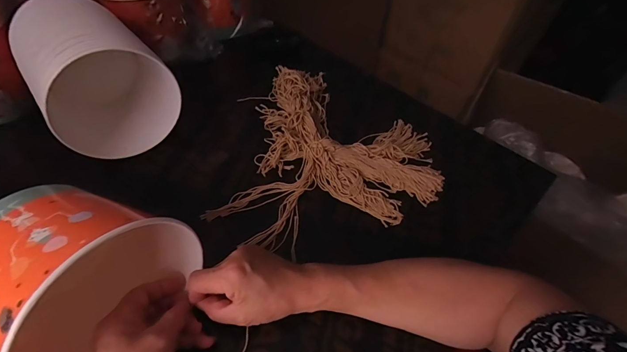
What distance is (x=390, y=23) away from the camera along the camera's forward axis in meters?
1.40

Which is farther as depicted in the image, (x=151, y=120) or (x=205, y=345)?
(x=151, y=120)

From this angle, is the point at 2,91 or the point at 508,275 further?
the point at 2,91

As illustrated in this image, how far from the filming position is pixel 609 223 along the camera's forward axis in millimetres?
581

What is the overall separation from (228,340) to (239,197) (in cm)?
18.4

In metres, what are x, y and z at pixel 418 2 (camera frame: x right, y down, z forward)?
(0.403, -0.666, 1.239)

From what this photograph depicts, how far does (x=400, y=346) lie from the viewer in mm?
338

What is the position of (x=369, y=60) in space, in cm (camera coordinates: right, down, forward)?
(27.4, -56.5, 157.9)

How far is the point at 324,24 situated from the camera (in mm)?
1618

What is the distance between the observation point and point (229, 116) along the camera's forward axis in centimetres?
56.7

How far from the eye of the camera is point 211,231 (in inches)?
16.66

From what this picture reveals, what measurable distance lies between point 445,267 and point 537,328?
0.285 feet

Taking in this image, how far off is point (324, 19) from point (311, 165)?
53.42 inches

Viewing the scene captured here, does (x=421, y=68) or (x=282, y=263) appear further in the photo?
(x=421, y=68)

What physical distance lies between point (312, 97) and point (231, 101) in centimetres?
14.9

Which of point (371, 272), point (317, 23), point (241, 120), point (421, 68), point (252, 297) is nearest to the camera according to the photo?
point (252, 297)

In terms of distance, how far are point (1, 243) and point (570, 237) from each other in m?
0.79

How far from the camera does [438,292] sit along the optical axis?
0.31 metres

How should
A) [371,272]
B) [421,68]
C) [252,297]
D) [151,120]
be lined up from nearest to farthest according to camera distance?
[252,297], [371,272], [151,120], [421,68]

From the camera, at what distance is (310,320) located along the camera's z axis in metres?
0.35

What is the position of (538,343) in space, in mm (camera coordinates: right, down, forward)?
(177, 132, 253)

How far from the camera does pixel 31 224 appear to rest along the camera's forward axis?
0.823ft

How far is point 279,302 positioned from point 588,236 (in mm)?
600
